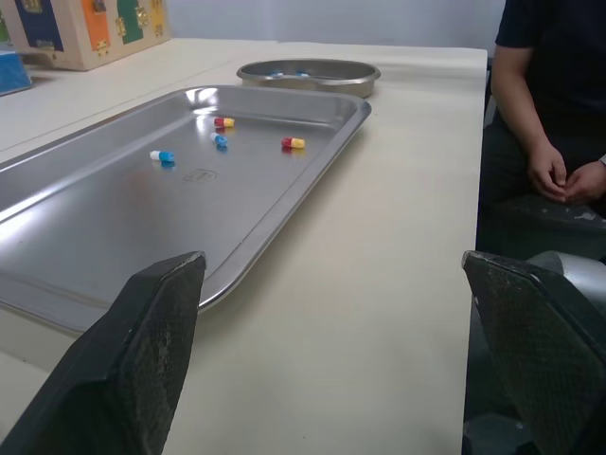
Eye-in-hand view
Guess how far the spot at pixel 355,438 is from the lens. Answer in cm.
12 cm.
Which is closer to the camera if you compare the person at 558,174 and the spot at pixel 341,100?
The spot at pixel 341,100.
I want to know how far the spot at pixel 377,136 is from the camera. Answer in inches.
13 in.
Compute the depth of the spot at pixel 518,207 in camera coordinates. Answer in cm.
96 cm.
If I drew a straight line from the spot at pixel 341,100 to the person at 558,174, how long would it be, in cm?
78 cm.
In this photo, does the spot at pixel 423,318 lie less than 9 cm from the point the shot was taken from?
No.
